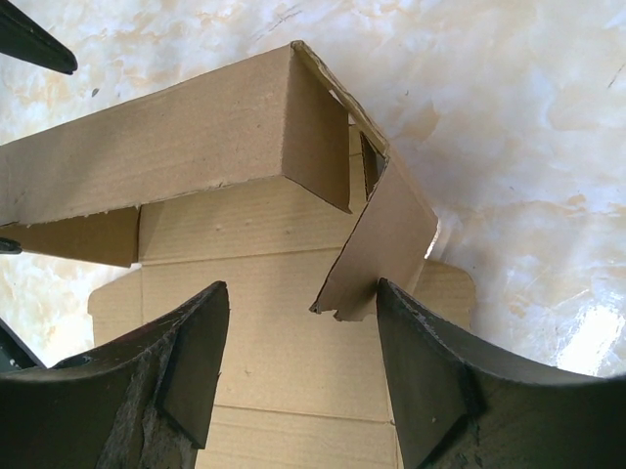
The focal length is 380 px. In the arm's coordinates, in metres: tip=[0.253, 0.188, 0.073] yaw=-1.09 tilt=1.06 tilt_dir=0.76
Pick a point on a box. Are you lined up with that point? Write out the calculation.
Box: pixel (318, 212)
Spot straight below the gripper: (353, 288)
Error right in the picture: about -0.020 m
Error up in the picture: about 0.042 m
Picture right, in the arm's axes = (cos(yaw), sin(yaw)) = (cos(-1.09), sin(-1.09)) = (0.462, -0.887)
Picture up, in the arm's axes = (-sin(yaw), cos(yaw)) = (0.887, 0.462)
Move = error right * picture right + error up * picture up = -0.020 * (0.462, -0.887) + 0.042 * (0.887, 0.462) = (0.028, 0.037) m
Goal = tip + move = (0.253, 0.188) + (0.028, 0.037) = (0.281, 0.225) m
Distance to move = sqrt(0.028^2 + 0.037^2) = 0.046 m
Lined up (within 0.02 m)? 0.046 >= 0.02, so no
